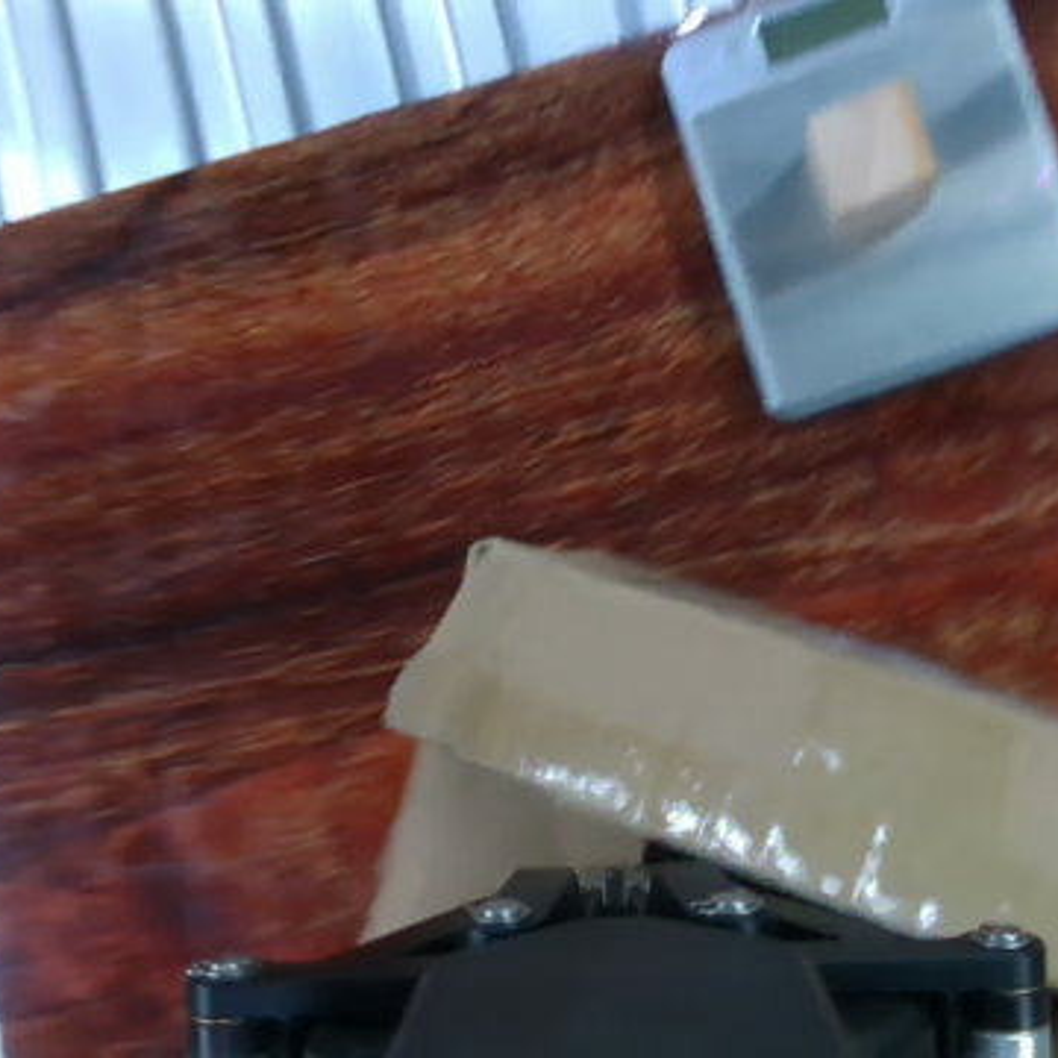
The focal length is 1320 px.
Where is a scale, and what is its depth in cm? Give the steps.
Pixel: (880, 310)
Edge pixels: (713, 234), (1049, 128)
Apparent span = sqrt((1049 - 713)^2 + (234 - 128)^2) = 352 px
Actual span ≈ 10.9 cm
Distance = focal length * actual span / apparent span = 1320 * 10.9 / 352 = 40.9 cm
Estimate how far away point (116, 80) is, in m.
0.484
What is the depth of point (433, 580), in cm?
45.8
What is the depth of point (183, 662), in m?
0.470
